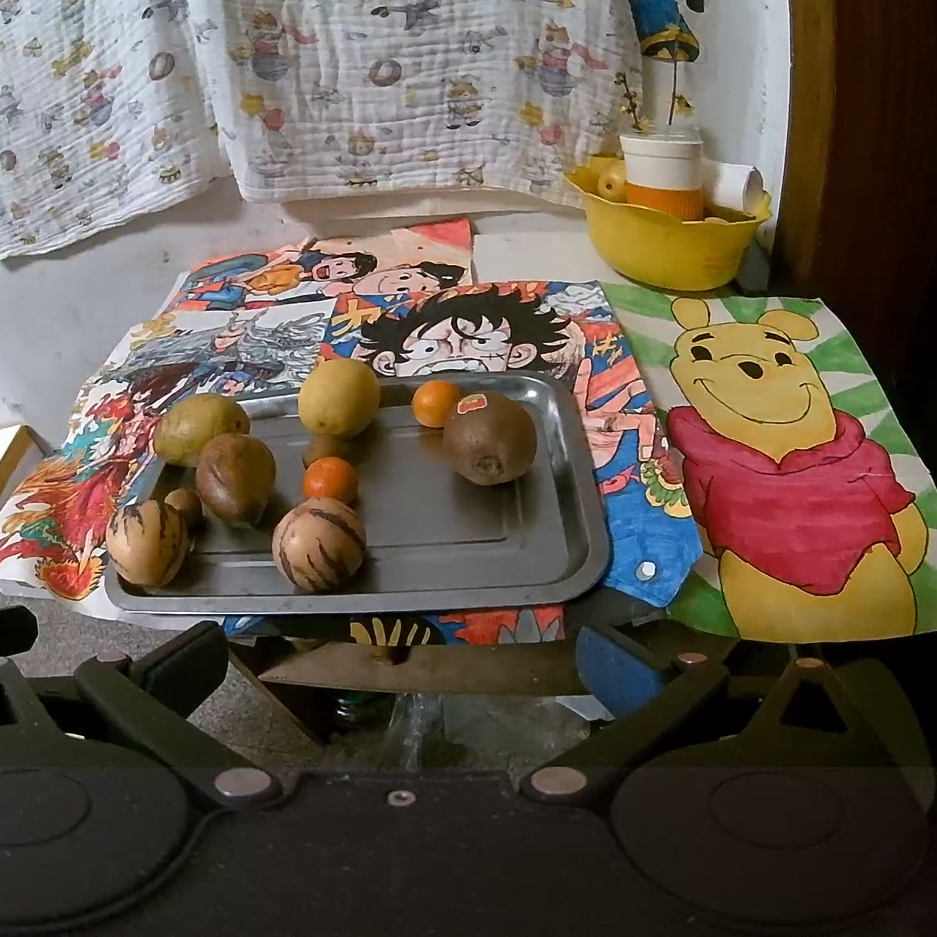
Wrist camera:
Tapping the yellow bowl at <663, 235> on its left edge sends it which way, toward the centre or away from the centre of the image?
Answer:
away from the centre
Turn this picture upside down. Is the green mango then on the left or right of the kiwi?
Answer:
right
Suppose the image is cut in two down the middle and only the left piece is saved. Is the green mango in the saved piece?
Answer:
yes
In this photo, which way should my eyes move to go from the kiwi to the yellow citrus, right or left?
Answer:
left
